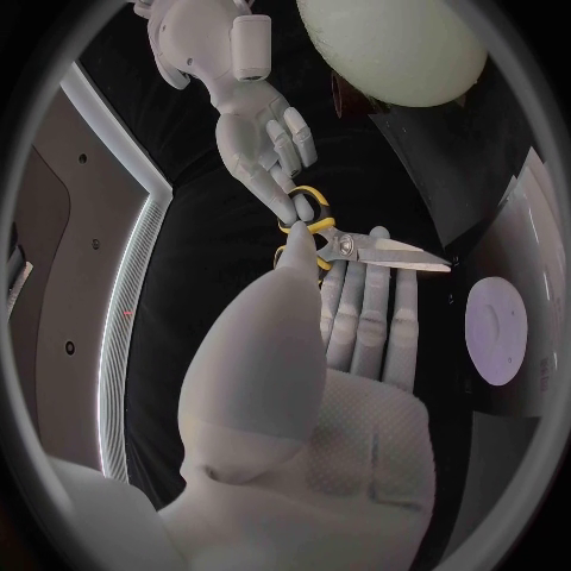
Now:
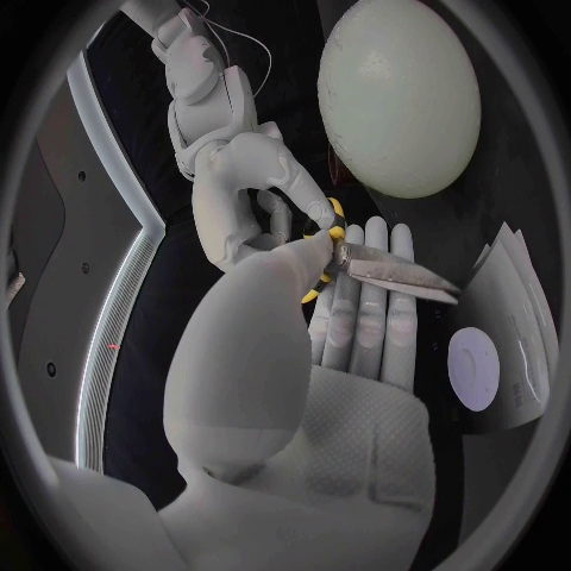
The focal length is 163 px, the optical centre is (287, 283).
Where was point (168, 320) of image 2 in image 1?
[180, 279]
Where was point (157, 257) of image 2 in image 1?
[167, 221]
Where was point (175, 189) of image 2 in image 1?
[178, 152]
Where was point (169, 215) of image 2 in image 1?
[175, 178]
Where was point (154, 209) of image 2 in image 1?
[159, 175]
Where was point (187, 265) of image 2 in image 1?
[196, 223]
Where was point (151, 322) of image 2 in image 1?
[164, 284]
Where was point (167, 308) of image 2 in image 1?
[178, 268]
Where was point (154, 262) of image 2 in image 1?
[164, 226]
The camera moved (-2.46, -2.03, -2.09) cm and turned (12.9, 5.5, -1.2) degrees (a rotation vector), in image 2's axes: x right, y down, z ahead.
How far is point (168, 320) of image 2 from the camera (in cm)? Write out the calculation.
Same point in image 1: (180, 279)
Lens distortion: too large to triangulate
Depth by eye: about 77.4 cm
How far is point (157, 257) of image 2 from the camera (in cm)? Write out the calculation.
Same point in image 1: (167, 221)
Lens distortion: too large to triangulate
Depth by eye: about 116.4 cm
